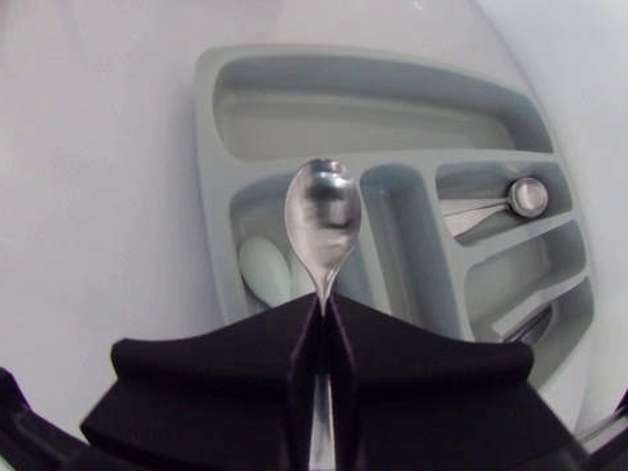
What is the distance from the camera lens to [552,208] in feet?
0.813

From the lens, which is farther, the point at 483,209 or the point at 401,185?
the point at 483,209

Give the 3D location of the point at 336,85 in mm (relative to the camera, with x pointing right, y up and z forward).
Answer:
(16, 109, 197)

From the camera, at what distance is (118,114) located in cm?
14.9

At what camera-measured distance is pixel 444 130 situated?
9.75 inches

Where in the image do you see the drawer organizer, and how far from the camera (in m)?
[209,144], 0.134 m

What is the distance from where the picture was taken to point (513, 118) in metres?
0.276

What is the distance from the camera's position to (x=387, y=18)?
27.4cm

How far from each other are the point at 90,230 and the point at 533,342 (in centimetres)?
37.7

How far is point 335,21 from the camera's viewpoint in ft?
0.782

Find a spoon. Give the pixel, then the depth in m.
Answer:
[321,215], 0.093 m

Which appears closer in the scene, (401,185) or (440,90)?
(401,185)

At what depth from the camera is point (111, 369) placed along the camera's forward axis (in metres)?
0.120

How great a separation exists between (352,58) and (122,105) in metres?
0.156

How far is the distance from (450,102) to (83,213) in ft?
1.020

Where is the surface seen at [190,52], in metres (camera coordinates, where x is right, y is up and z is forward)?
(-0.093, 0.132, 0.175)

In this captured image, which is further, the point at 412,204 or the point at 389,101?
the point at 389,101

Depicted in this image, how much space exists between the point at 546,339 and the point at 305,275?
0.889 ft

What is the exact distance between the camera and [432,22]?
31.6 cm
